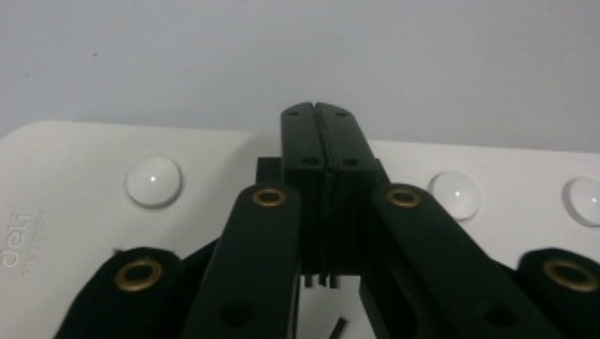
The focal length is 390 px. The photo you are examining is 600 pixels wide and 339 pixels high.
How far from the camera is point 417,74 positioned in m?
0.169

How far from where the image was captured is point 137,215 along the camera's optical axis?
0.102 meters

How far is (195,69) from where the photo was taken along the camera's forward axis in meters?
0.156

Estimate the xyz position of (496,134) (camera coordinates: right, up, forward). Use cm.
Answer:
(8.1, 1.5, 16.3)

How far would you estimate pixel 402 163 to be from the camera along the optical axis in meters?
0.118

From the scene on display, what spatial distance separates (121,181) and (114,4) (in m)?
0.099

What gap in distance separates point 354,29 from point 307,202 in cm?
11.5

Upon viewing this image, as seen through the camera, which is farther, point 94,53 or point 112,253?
point 94,53

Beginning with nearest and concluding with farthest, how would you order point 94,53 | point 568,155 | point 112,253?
point 112,253
point 568,155
point 94,53

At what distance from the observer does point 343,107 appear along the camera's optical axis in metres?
0.158

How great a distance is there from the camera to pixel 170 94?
0.151 m

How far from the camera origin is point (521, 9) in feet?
0.623

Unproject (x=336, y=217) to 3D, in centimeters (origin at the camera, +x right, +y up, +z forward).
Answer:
(0.8, -1.0, 8.5)

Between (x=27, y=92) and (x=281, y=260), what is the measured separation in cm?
13.7

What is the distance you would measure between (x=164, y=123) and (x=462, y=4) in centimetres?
14.8

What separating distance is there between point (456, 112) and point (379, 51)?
0.137 ft

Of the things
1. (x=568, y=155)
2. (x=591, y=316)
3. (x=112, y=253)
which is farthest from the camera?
(x=568, y=155)

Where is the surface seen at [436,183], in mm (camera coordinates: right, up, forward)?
(40, -4, 115)

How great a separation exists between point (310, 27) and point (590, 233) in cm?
12.6

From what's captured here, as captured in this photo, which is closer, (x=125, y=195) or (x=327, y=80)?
(x=125, y=195)

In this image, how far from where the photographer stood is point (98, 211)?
0.329 ft

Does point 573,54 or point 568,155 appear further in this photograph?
point 573,54

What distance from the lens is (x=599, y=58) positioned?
0.185 m
